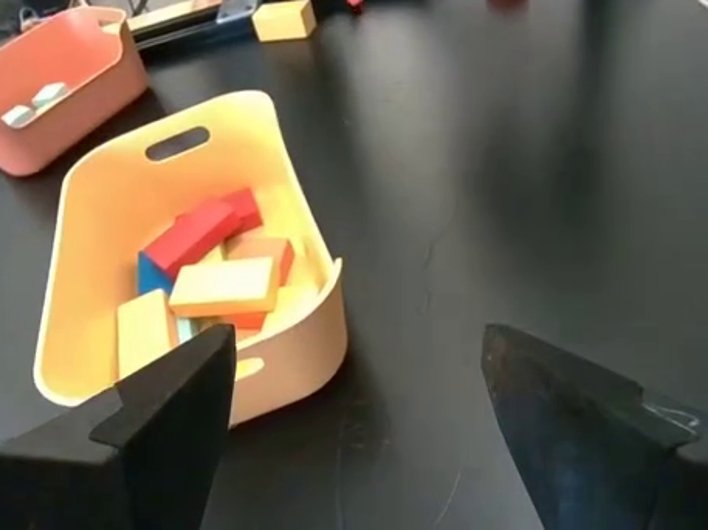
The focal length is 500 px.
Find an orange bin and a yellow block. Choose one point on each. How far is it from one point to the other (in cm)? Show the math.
Orange bin: pixel (33, 73), depth ≈ 59.4 cm
Yellow block: pixel (284, 19), depth ≈ 53.9 cm
Offset across the image ≈ 30.6 cm
Depth offset = 59.4 − 53.9 = 5.5 cm
Straight-line distance = √(offset across the image² + depth offset²) = √(30.6² + 5.5²) = 31.1 cm
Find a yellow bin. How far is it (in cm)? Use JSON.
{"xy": [188, 284], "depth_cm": 29.4}
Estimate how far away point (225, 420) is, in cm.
9.6
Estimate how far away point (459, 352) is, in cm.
25.6
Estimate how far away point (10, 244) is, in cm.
43.2
